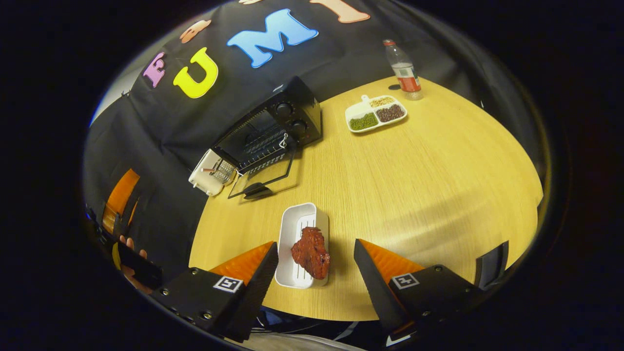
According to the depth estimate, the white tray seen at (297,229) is 289 mm from the camera.
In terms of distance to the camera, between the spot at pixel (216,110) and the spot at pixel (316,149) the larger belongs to the spot at pixel (216,110).
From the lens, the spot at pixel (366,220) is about 229 mm away.
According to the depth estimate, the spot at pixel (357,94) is 505 mm from the camera.
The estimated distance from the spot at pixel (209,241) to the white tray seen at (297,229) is 466 mm.
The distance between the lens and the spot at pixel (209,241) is 483 mm.
